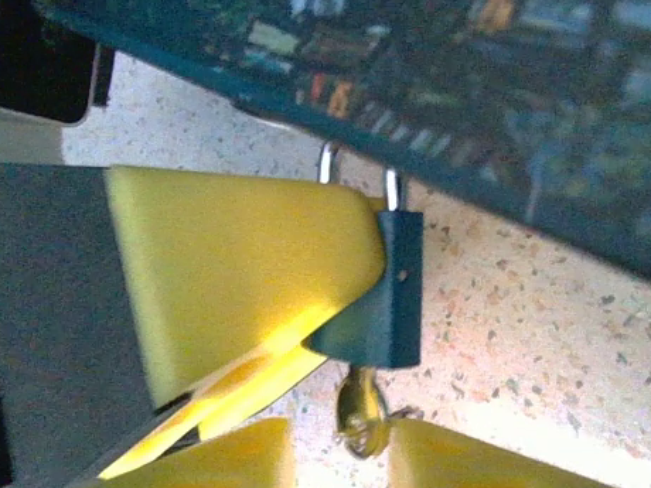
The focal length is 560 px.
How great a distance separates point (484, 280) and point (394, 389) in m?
0.043

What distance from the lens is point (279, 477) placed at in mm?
71

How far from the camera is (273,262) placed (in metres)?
0.078

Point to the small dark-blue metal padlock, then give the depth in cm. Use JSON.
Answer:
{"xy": [396, 285], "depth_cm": 8.3}

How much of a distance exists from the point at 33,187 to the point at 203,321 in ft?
0.117

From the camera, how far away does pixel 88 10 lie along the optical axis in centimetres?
9.5

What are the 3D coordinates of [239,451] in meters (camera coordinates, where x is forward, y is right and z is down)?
(0.078, -0.012, 0.029)

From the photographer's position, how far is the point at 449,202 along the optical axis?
133 millimetres

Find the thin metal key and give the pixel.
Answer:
(361, 423)

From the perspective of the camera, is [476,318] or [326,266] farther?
[476,318]

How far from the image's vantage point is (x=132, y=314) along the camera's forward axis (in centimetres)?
7.4

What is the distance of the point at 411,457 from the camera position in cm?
7.5

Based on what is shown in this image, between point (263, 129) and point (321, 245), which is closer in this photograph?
point (321, 245)

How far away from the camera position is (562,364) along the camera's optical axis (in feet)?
0.381

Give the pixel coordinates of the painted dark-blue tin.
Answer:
(559, 53)

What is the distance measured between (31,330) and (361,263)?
0.169 feet

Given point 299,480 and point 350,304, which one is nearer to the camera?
point 350,304

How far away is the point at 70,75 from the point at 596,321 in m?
0.134

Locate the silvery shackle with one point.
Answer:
(388, 191)

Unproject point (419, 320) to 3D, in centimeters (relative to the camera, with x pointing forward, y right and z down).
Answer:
(8.6, 1.5, 1.2)

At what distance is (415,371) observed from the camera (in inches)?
5.73
